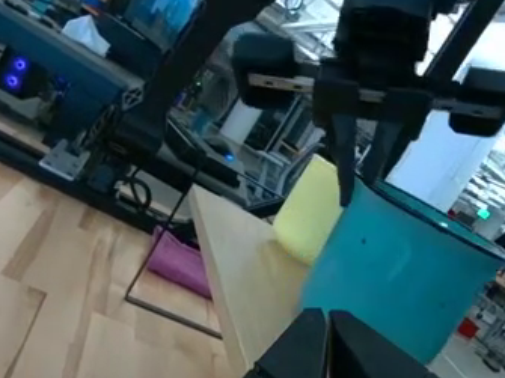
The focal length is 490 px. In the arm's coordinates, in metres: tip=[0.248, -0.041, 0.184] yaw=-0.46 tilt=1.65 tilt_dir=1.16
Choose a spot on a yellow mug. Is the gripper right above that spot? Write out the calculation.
Yellow mug: pixel (309, 208)
Where the gripper would land: below the image
Offset right in the image ≈ 0.032 m
Offset up in the image ≈ 0.346 m
Image right, in the arm's axes = (cos(yaw), sin(yaw)) = (cos(-0.46), sin(-0.46)) = (0.896, -0.444)
Image up, in the arm's axes = (-sin(yaw), cos(yaw)) = (0.444, 0.896)
Move = offset right × image right + offset up × image up = 0.032 × (0.896, -0.444) + 0.346 × (0.444, 0.896) = (0.182, 0.296) m
New position = tip + move = (0.248, -0.041) + (0.182, 0.296) = (0.430, 0.255) m
Length of the move = √(0.182² + 0.296²) = 0.347 m
Lined up (within 0.02 m)? 0.347 ≥ 0.02, so no
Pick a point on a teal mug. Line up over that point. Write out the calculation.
Teal mug: pixel (401, 294)
Where the gripper would land: below the image
Offset right in the image ≈ 0.083 m
Offset up in the image ≈ 0.177 m
Image right, in the arm's axes = (cos(yaw), sin(yaw)) = (cos(-0.46), sin(-0.46)) = (0.896, -0.444)
Image up, in the arm's axes = (-sin(yaw), cos(yaw)) = (0.444, 0.896)
Move = offset right × image right + offset up × image up = 0.083 × (0.896, -0.444) + 0.177 × (0.444, 0.896) = (0.153, 0.122) m
New position = tip + move = (0.248, -0.041) + (0.153, 0.122) = (0.401, 0.081) m
Length of the move = √(0.153² + 0.122²) = 0.196 m
Already lined up (within 0.02 m)? 0.196 ≥ 0.02, so no
